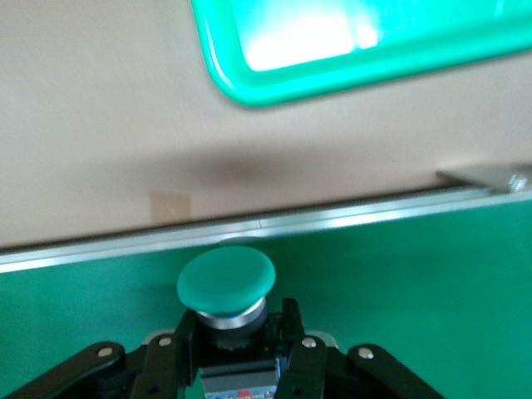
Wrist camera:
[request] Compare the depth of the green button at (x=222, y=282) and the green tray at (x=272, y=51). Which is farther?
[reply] green tray
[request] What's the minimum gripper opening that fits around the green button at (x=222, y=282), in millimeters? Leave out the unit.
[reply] 38
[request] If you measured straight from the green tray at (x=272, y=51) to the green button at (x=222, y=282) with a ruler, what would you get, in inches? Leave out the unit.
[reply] 5.9
